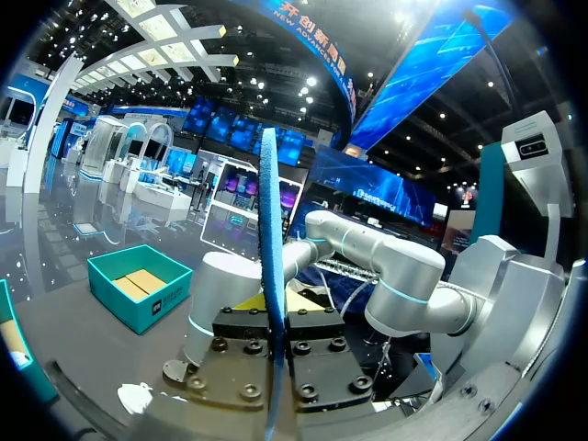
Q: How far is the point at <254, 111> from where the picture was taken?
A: approximately 6.42 metres
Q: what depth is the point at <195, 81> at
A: approximately 5.18 metres
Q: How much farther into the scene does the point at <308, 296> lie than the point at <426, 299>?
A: approximately 1.48 metres
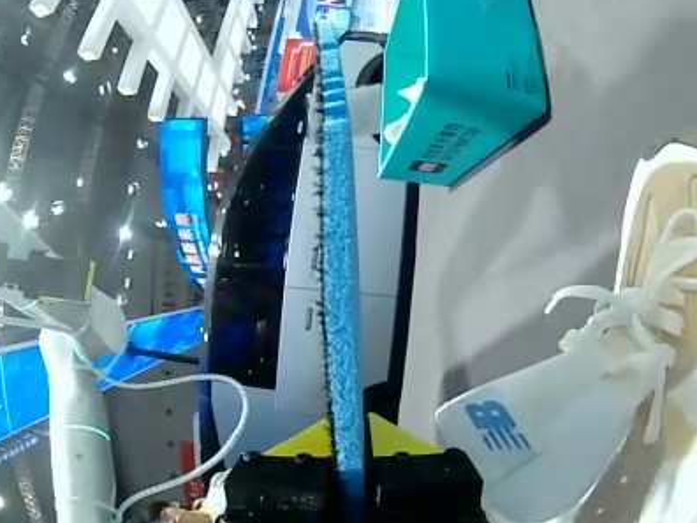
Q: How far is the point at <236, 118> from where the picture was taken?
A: approximately 6.67 metres
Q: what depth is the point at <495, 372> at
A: approximately 0.43 metres
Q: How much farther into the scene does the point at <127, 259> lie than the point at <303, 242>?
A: approximately 3.42 metres
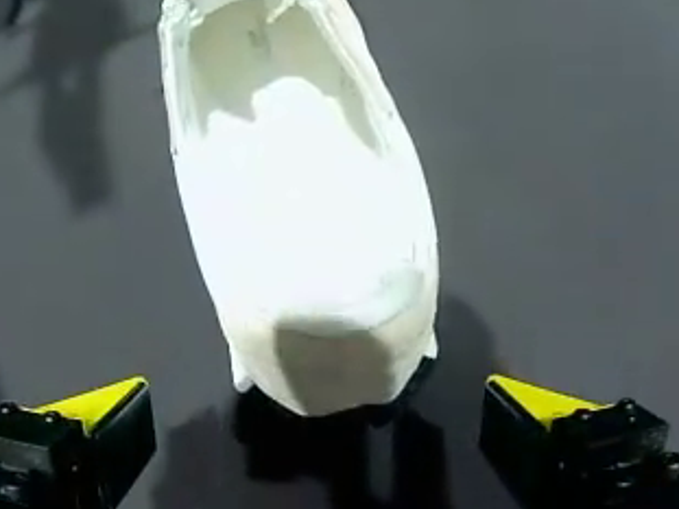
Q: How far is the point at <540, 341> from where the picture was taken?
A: approximately 0.21 metres
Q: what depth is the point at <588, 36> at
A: approximately 0.28 metres
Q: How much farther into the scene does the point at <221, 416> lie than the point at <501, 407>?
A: approximately 0.10 metres
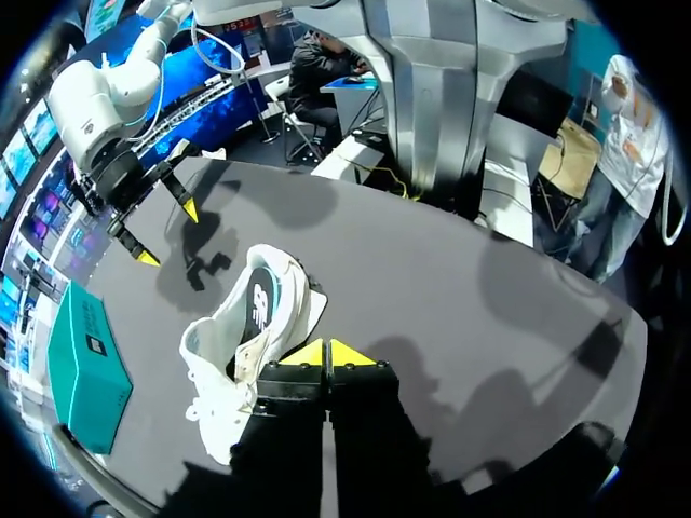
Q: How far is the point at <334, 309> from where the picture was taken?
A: approximately 0.31 metres
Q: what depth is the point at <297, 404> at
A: approximately 0.07 metres
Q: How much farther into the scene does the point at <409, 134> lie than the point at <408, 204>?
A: approximately 0.19 metres
